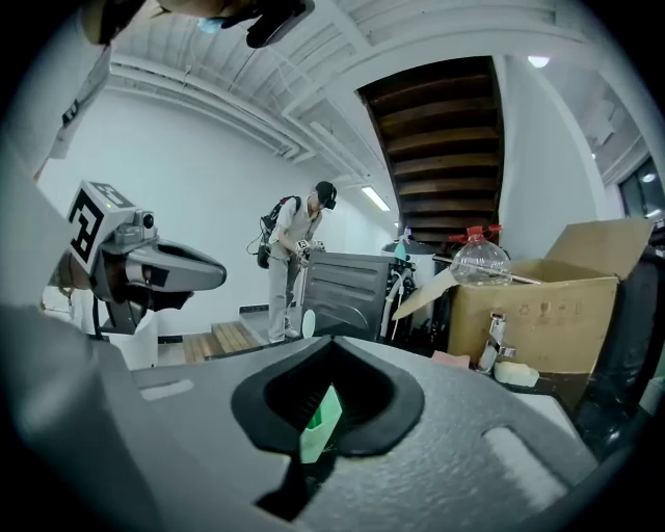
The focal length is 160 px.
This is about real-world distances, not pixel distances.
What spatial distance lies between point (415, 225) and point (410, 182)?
0.589 m

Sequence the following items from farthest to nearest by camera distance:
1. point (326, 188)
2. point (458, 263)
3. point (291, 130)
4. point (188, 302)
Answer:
point (291, 130) → point (188, 302) → point (326, 188) → point (458, 263)

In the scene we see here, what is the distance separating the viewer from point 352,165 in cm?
213.0

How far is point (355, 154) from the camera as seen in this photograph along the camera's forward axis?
2043 millimetres

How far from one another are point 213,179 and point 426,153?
2283 millimetres

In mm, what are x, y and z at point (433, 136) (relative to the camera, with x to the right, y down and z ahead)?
(952, -1191, 1094)

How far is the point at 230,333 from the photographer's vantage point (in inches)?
55.49

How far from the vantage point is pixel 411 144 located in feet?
4.062

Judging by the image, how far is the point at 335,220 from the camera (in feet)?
9.032

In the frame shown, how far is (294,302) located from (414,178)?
7.647 feet

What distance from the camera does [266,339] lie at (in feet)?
4.341

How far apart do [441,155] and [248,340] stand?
2723mm

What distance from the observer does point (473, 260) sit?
45.5 centimetres

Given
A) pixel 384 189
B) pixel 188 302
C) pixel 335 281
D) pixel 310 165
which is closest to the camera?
pixel 335 281

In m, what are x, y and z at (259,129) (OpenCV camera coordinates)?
(-0.895, -1.616, 1.462)

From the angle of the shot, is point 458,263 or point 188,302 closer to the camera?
point 458,263

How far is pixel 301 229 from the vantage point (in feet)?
4.278

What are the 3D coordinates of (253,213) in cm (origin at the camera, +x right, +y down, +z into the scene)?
(-97.2, -59.5, 174.5)

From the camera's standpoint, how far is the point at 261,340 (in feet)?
4.366

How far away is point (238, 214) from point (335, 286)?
60.58 inches

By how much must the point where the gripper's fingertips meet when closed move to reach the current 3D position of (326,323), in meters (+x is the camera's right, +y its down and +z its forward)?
(-0.026, 0.274, 0.699)

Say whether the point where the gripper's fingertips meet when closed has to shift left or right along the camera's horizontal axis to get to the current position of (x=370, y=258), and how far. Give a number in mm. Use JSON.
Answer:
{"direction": "right", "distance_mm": 174}

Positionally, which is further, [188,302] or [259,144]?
[259,144]

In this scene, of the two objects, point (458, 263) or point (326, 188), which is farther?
point (326, 188)

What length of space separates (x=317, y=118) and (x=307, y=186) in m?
0.970

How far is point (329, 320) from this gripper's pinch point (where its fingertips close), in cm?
73.3

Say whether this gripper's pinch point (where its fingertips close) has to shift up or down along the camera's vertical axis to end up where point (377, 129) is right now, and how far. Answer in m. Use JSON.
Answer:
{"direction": "up", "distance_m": 1.361}
